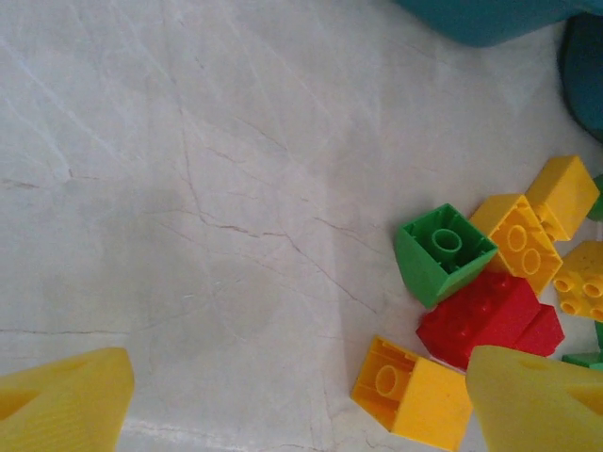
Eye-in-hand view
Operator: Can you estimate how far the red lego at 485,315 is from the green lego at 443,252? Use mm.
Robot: About 35 mm
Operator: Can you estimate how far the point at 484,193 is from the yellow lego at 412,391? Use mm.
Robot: About 115 mm
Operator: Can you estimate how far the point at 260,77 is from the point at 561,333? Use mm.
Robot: About 186 mm
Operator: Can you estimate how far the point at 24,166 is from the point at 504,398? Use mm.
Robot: About 152 mm
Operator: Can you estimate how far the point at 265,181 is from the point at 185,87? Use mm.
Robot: About 47 mm
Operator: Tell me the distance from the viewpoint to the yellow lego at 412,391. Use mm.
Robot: About 145 mm
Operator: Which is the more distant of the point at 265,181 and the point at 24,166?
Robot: The point at 265,181
